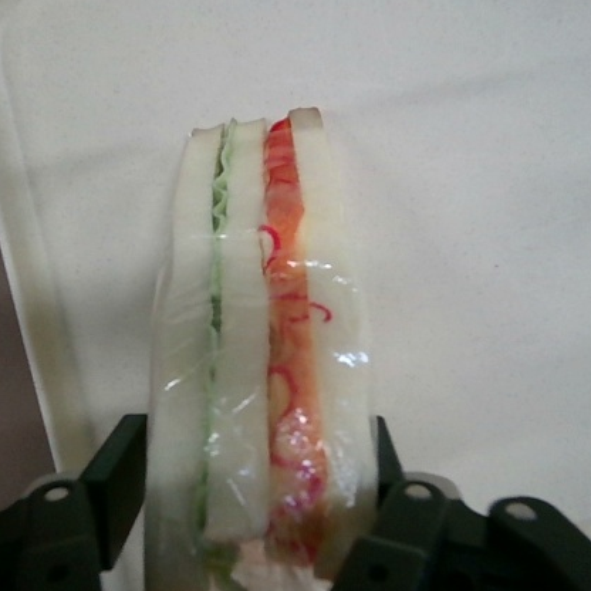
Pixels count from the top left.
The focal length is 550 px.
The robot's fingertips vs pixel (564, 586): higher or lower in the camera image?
higher
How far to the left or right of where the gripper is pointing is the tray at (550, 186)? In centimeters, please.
10.8 right
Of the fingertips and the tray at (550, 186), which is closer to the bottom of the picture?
the fingertips
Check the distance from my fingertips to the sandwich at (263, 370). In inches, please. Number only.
2.0
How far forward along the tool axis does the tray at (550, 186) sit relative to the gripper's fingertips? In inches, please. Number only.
2.2
